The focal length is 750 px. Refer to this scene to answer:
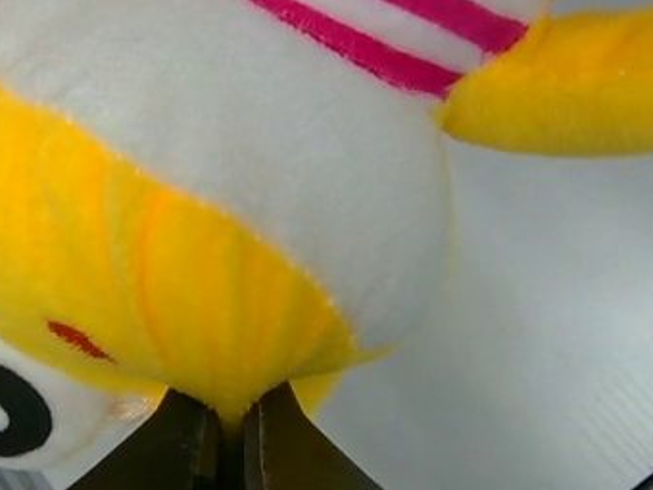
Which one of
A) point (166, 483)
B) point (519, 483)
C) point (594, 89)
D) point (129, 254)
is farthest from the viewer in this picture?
point (519, 483)

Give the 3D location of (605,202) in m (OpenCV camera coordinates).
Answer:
(0.145, -0.022, 0.417)

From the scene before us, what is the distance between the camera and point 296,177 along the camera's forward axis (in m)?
0.105

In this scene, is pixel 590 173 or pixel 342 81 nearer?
pixel 342 81

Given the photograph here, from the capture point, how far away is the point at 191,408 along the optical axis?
10.7cm

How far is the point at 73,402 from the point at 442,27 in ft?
0.290

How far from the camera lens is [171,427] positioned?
0.324 feet

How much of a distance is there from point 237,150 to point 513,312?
0.344 m

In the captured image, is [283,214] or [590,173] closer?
[283,214]

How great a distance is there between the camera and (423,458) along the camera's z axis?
1.398 feet

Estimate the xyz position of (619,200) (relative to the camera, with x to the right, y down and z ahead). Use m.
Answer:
(0.152, -0.023, 0.416)

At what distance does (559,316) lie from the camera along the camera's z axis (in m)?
0.416

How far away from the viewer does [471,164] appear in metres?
0.439

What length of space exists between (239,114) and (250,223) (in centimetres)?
1.6

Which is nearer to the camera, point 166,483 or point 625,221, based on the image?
point 166,483

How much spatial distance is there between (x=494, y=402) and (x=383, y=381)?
6.2 centimetres

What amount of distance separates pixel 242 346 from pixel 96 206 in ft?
0.092

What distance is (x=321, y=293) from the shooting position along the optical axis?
0.349 ft

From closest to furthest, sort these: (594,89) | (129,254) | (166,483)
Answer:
(166,483) < (129,254) < (594,89)

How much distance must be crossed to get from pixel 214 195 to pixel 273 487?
0.039 meters

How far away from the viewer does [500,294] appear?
0.426 m

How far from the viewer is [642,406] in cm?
40.0

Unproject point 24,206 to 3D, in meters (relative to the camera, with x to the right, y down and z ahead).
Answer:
(-0.044, -0.006, 0.104)
